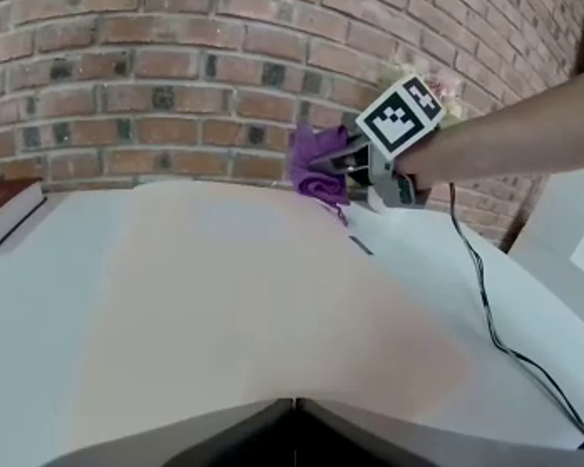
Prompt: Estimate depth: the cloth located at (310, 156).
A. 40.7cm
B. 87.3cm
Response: A

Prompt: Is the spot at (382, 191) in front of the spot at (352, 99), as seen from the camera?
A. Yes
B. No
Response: A

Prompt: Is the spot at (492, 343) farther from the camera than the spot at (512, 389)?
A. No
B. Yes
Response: B

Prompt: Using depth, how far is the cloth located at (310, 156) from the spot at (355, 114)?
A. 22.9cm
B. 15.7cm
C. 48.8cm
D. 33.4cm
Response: A

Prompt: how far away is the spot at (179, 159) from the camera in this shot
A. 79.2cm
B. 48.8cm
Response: B

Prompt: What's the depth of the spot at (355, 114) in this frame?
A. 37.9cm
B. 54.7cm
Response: B

